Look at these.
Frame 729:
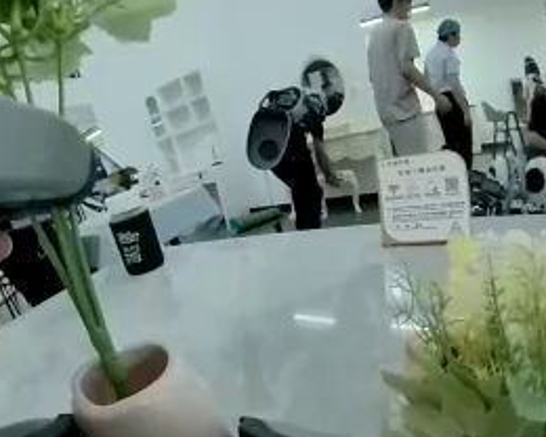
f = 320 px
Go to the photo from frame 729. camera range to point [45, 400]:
22 cm.
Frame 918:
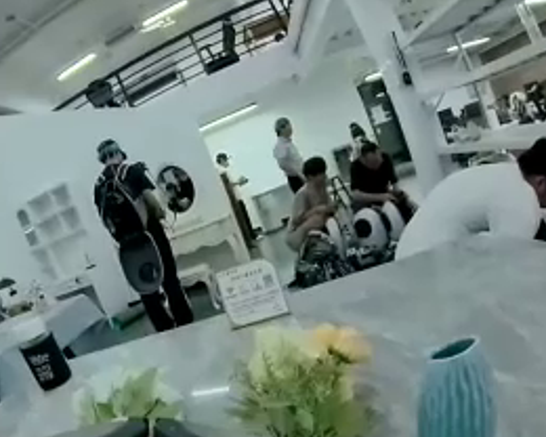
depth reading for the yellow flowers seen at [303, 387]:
26 cm.
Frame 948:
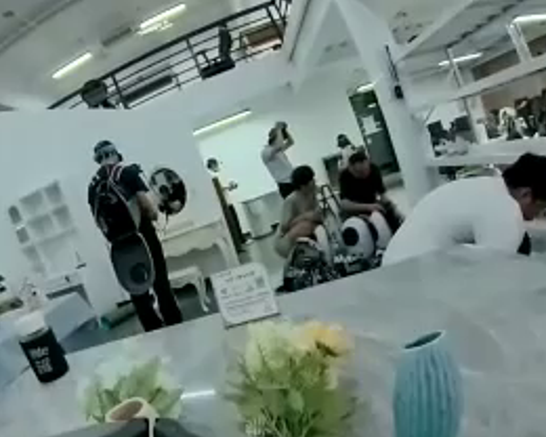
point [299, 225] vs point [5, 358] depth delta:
219 cm.
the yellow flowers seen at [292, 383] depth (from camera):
29 cm.
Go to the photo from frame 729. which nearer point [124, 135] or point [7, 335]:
Point [7, 335].
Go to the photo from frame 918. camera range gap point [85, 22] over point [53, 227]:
137 cm.
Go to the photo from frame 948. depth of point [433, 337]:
24 cm.
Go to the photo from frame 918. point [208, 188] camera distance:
361 cm.
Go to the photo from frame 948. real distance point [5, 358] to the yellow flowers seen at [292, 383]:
127 cm.
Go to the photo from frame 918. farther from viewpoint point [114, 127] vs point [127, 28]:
Point [127, 28].
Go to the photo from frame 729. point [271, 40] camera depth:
333 cm.
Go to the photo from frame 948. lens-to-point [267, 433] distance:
27 cm.
